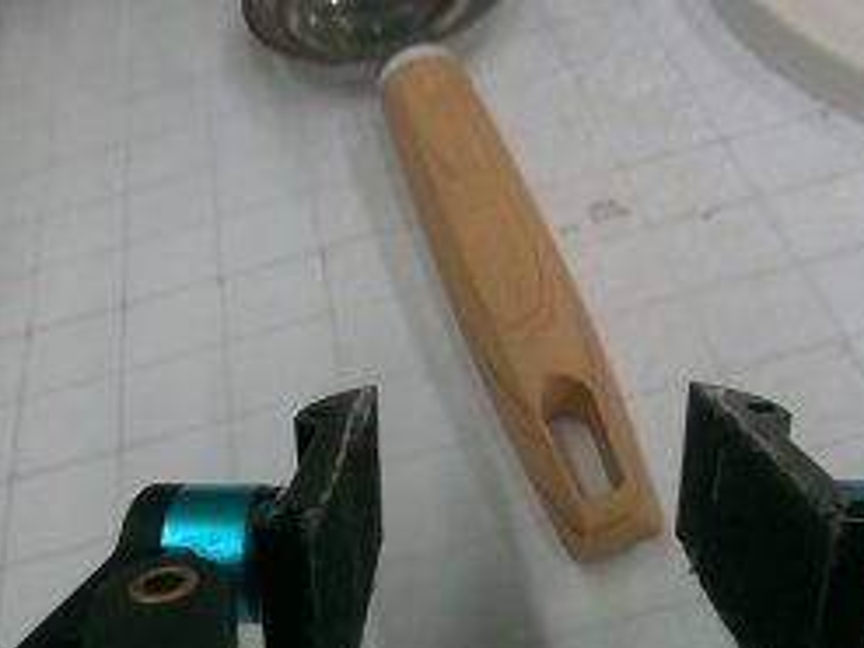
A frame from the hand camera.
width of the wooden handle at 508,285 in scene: 2 centimetres.
